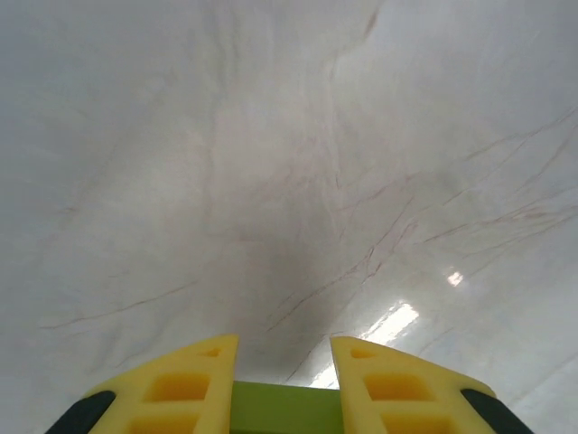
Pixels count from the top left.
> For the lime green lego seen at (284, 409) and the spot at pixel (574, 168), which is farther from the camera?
spot at pixel (574, 168)
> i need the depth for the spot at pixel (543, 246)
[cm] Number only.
12.9
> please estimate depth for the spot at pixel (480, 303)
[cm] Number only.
13.0
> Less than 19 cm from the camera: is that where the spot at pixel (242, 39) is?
yes
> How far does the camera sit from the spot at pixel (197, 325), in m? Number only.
0.129
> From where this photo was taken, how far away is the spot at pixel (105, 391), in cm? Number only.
6.1
